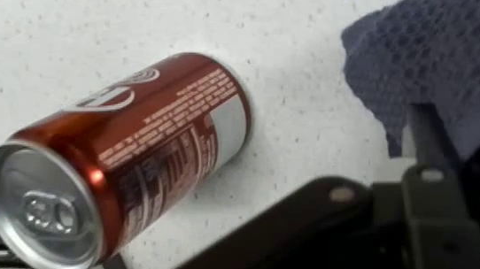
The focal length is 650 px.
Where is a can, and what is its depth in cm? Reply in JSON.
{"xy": [131, 156], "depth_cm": 23.2}
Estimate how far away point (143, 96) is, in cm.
25.6
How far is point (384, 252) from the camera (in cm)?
12.1
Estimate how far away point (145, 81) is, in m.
0.267
